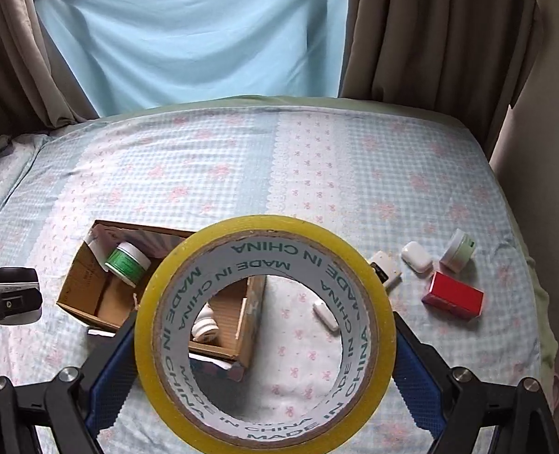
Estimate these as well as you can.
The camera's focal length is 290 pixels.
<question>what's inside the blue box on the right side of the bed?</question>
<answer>that box is red, and it looks closed</answer>
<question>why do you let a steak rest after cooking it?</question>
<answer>so it keeps its juices</answer>
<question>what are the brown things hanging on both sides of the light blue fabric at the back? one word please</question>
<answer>curtains</answer>
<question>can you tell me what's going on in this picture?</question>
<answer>a gripper's view over a bed with a pale checked, floral cover, where a big roll of tape, an open box and several small items are laid out in front of a curtained window.</answer>
<question>is the camera less than 60 centimetres away from the surface at x=159, y=436
Return a boolean.</question>
<answer>true</answer>
